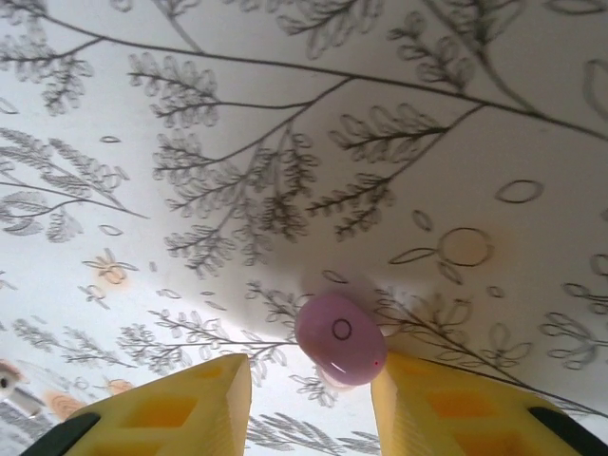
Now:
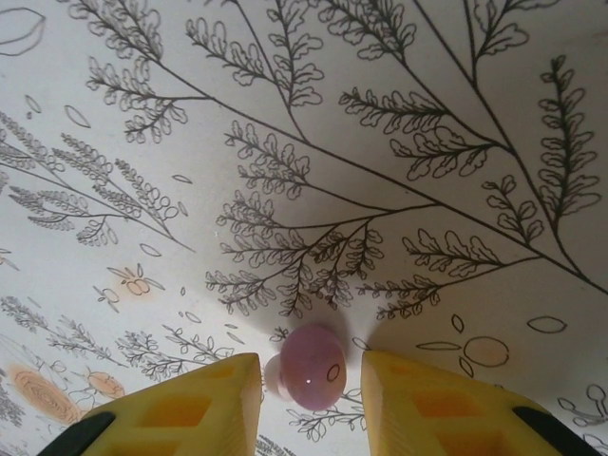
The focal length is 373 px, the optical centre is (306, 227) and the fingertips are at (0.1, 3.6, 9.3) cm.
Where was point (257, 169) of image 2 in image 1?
[169, 103]
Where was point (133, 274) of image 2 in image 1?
[105, 261]
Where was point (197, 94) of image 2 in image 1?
[89, 38]
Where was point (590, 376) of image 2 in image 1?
[591, 245]
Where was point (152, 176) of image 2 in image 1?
[84, 146]
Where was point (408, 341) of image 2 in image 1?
[378, 259]
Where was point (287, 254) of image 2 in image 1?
[228, 191]
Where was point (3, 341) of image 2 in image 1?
[30, 369]
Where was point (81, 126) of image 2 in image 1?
[10, 114]
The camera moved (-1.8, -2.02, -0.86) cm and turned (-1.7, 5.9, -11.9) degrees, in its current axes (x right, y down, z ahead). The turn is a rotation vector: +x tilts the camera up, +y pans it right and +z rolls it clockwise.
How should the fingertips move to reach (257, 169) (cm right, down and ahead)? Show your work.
In image 1: (169, 103)
Lens distortion: small
Corrected for the turn = (169, 103) rotated by (1.7, -5.9, 11.9) degrees = (154, 54)
Shift in y = 54 - 169 = -115 px
Pixels from centre = 54 - 227 = -173 px
Depth = (focal length · move down - pixels from centre · move ahead) / shift = (373 · (-2.02) - (-173) · (-0.86)) / (-115) = (-753.46 - 148.78) / (-115) = -902.24 / (-115) = 7.8 cm
Right of the camera = (x - centre x) · depth / focal length = (257 - 306) · 7.8 / 373 = -1.0 cm
Down from the camera = (y - centre y) · depth / focal length = (169 - 227) · 7.8 / 373 = -1.2 cm
Offset = (right, down, depth) - fingertips = (-1.0, -1.2, 7.8) - (0.1, 3.6, 9.3) = (-1.1, -4.8, -1.5) cm
Between the fingers? no
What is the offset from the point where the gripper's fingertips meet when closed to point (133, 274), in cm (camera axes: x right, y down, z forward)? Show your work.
In image 1: (105, 261)
Lens distortion: small
Corrected for the turn = (105, 261) rotated by (1.7, -5.9, 11.9) degrees = (51, 203)
Shift in x = 51 - 133 = -82 px
Pixels from centre = 51 - 306 = -255 px
Depth = (focal length · move right - pixels from centre · move ahead) / shift = (373 · (-1.8) - (-255) · (-0.86)) / (-82) = (-671.4 - 219.3) / (-82) = -890.7 / (-82) = 10.9 cm
Right of the camera = (x - centre x) · depth / focal length = (133 - 306) · 10.9 / 373 = -5.1 cm
Down from the camera = (y - centre y) · depth / focal length = (274 - 227) · 10.9 / 373 = 1.4 cm
Offset = (right, down, depth) - fingertips = (-5.1, 1.4, 10.9) - (0.1, 3.6, 9.3) = (-5.2, -2.2, 1.6) cm
Between the fingers? no
